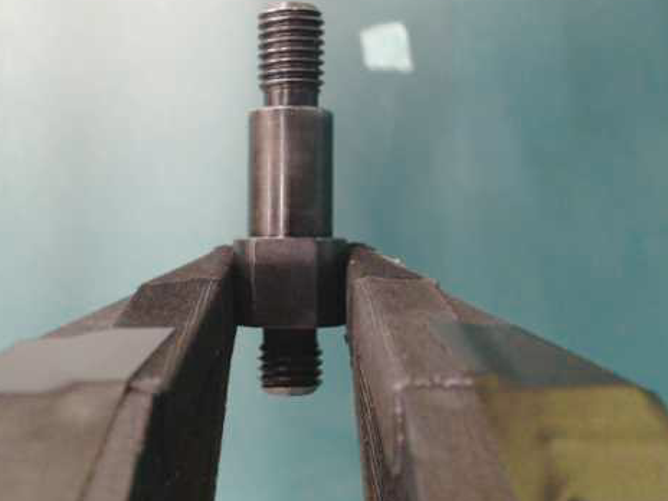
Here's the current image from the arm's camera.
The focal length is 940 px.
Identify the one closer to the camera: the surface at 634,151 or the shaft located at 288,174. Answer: the shaft located at 288,174
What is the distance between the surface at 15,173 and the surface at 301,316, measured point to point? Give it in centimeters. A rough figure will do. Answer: 13 cm
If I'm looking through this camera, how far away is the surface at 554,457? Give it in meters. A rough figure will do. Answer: 0.07 m
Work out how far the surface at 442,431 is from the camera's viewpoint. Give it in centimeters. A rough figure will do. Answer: 8 cm
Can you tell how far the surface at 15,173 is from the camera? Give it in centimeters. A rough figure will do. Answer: 25 cm
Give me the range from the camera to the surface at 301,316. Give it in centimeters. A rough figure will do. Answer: 15 cm
